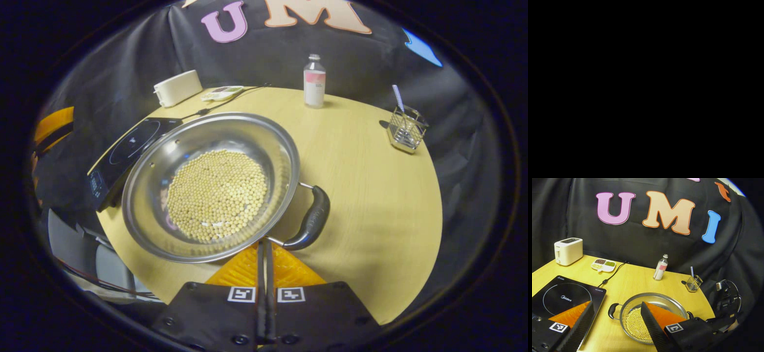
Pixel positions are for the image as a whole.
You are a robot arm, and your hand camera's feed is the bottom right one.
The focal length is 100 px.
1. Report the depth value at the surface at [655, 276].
about 63.9cm
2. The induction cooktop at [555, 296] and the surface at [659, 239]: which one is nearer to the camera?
the induction cooktop at [555, 296]
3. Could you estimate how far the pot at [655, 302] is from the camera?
about 39.7cm
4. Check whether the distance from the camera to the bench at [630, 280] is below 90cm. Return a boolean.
true
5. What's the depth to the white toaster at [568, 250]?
about 46.2cm
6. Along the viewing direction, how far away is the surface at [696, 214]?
about 58.8cm
